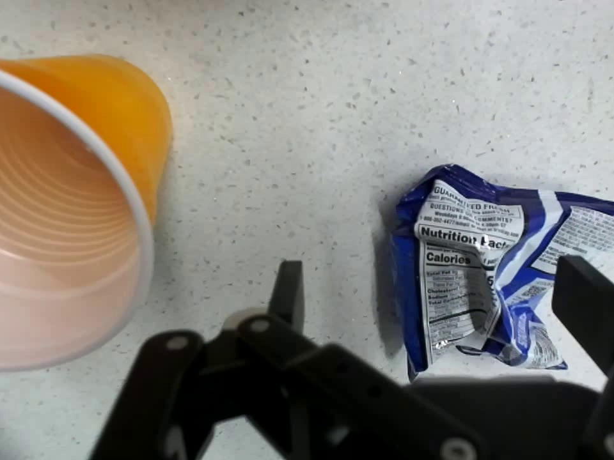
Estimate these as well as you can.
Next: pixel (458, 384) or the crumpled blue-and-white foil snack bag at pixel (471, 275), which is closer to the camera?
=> pixel (458, 384)
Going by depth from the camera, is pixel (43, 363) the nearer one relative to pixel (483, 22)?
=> yes
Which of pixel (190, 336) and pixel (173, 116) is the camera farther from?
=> pixel (173, 116)
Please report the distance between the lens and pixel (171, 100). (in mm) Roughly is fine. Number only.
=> 228
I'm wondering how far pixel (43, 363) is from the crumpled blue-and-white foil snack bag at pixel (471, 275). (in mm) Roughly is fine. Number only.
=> 186
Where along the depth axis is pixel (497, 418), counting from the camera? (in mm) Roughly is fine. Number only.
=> 82
